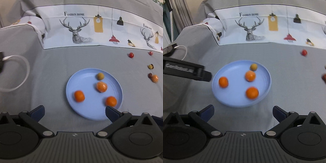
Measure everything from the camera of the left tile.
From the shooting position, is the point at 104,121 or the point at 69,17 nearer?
the point at 104,121

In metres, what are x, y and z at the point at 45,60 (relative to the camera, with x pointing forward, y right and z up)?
(0.402, -0.164, 0.096)

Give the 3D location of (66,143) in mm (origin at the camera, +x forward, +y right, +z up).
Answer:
(49, -9, -39)

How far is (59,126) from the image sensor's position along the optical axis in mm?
247

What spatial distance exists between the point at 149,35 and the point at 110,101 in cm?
73.8

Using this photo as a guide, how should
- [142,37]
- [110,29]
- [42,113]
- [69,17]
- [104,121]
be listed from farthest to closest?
[142,37], [110,29], [69,17], [104,121], [42,113]

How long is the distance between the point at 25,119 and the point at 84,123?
0.22 metres

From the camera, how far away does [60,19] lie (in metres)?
0.45

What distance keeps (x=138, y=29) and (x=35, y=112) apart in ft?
2.67

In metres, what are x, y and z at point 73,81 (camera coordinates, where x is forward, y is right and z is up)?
(0.327, -0.029, 0.001)

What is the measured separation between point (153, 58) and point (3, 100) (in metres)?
0.80

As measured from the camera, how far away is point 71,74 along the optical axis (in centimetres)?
36.6

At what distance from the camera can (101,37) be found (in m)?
0.54

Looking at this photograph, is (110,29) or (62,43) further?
(110,29)

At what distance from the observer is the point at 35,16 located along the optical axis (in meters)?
0.40

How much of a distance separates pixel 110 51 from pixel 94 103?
1.078 feet

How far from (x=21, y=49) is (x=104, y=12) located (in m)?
0.54

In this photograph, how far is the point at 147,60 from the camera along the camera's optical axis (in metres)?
0.48

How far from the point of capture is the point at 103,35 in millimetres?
540

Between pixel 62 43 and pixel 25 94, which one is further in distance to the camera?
pixel 62 43

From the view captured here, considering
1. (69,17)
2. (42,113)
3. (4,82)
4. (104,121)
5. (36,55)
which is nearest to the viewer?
(42,113)

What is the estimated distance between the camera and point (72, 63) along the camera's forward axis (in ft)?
1.33

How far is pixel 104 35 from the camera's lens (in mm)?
541
